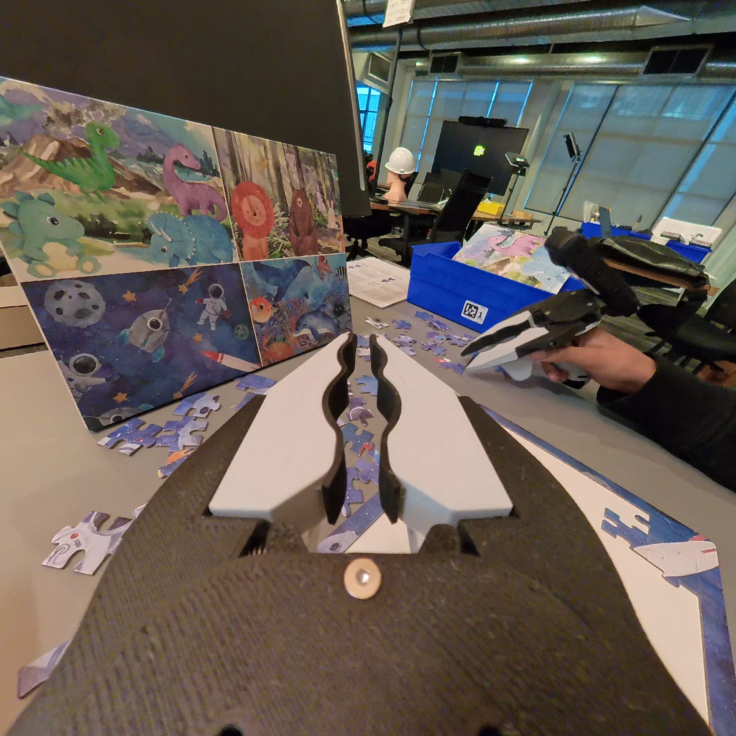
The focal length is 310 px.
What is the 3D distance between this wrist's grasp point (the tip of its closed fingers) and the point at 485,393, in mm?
275

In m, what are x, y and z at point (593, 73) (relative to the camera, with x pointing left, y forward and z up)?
(-3.241, 4.444, 4.240)

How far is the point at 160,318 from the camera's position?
255mm

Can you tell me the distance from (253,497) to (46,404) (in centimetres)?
29.6

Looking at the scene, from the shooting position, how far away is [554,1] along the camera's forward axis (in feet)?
10.964

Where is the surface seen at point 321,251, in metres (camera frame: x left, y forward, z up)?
(0.057, 0.376, 0.142)

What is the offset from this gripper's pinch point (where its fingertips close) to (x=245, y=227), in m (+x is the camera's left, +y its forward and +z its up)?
(0.119, 0.147, 0.121)

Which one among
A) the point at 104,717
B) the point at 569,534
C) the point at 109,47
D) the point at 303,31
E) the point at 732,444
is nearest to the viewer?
the point at 104,717

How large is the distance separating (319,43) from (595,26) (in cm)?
535.3

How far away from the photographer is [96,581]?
0.530 ft

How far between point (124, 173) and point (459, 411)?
0.287 m

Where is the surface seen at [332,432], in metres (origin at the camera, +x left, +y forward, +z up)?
(0.010, 0.082, -0.017)

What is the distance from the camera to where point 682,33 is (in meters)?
3.262

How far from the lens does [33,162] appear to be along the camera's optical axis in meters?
0.189

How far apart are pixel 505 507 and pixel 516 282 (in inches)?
18.68

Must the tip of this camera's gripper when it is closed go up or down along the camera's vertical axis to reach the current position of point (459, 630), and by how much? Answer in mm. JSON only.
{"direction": "down", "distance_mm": 52}

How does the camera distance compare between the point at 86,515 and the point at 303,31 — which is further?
the point at 303,31

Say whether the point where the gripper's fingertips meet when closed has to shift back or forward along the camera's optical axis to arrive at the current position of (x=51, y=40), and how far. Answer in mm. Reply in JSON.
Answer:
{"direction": "forward", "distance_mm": 56}

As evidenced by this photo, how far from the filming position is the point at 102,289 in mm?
223

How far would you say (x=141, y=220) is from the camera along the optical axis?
0.772ft

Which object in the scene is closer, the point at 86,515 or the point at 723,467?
the point at 86,515

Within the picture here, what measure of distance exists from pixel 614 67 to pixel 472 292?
637.0 centimetres

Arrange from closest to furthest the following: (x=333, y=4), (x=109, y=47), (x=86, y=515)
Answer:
(x=86, y=515), (x=109, y=47), (x=333, y=4)

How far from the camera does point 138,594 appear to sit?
0.051 m

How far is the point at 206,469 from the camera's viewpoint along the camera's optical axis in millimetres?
72

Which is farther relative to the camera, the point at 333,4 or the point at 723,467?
the point at 333,4

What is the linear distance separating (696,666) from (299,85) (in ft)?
1.952
